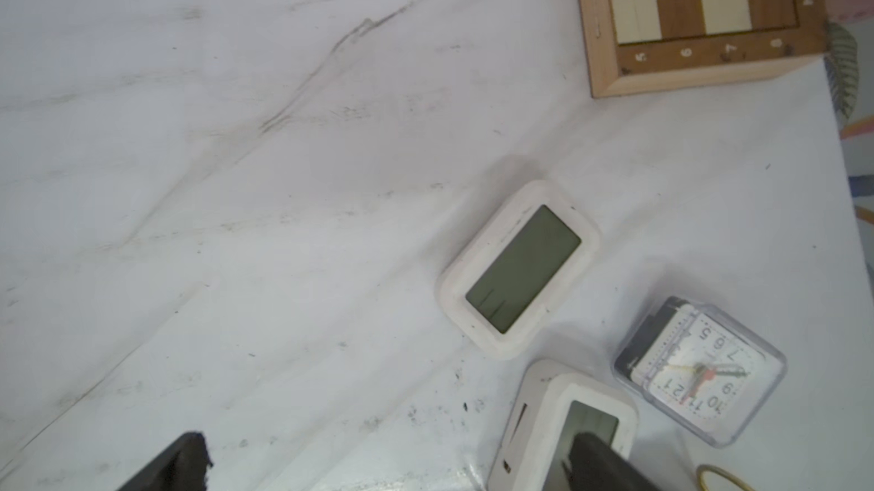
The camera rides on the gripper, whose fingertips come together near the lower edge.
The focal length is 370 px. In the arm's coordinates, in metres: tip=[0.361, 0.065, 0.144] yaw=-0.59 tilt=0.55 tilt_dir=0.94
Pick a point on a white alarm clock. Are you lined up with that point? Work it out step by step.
White alarm clock: pixel (567, 403)
Spot straight below the gripper: (382, 355)
Offset right in the picture ≈ 0.097 m
Offset up in the picture ≈ -0.018 m
Picture right, in the arm's axes = (cos(yaw), sin(yaw)) = (cos(-0.59), sin(-0.59)) = (0.831, -0.556)
Picture up, in the arm's axes = (-sin(yaw), cos(yaw)) = (0.556, 0.831)
Move = offset right × picture right + offset up × picture up = 0.097 × (0.831, -0.556) + (-0.018) × (0.556, 0.831) = (0.071, -0.069) m
New position = tip + move = (0.361, 0.065) + (0.071, -0.069) = (0.432, -0.004) m
Length of the move = √(0.071² + (-0.069)²) = 0.099 m
Lined up (within 0.02 m)? 0.099 ≥ 0.02, so no
